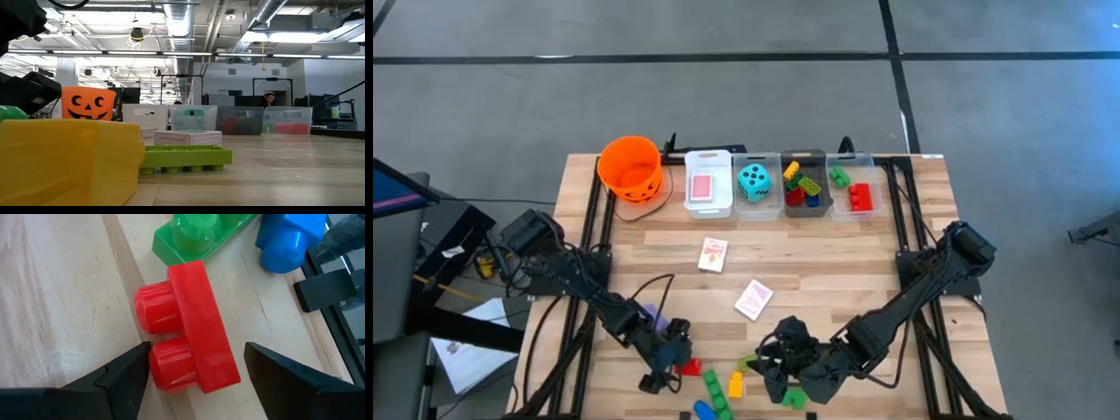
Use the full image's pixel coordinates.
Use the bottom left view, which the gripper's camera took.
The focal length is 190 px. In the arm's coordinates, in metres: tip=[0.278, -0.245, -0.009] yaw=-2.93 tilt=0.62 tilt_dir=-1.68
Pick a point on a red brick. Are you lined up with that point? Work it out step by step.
Red brick: at (196, 317)
Going straight down, the gripper lands at: (200, 351)
Gap right in the image ≈ -0.012 m
Gap up in the image ≈ 0.013 m
Image right, in the arm's axes = (cos(yaw), sin(yaw)) = (cos(-2.93), sin(-2.93)) = (-0.978, -0.210)
Image up, in the arm's axes = (-sin(yaw), cos(yaw)) = (0.210, -0.978)
Move = gap right · image right + gap up · image up = -0.012 · (-0.978, -0.210) + 0.013 · (0.210, -0.978) = (0.014, -0.010) m
Goal = tip + move = (0.278, -0.245) + (0.014, -0.010) = (0.292, -0.255) m
Distance to move = √(0.014² + (-0.010)²) = 0.017 m
Lined up (within 0.02 m)? 0.017 < 0.02, so yes
